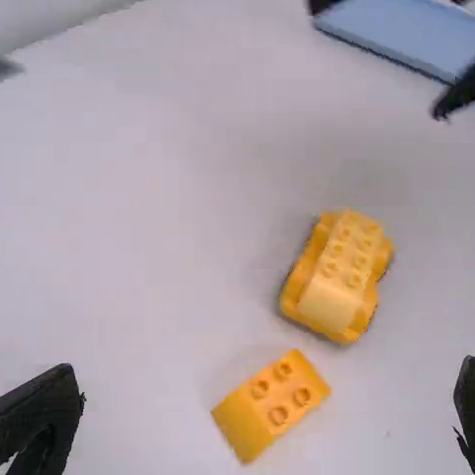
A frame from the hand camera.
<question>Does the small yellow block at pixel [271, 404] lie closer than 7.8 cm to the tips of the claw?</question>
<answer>No</answer>
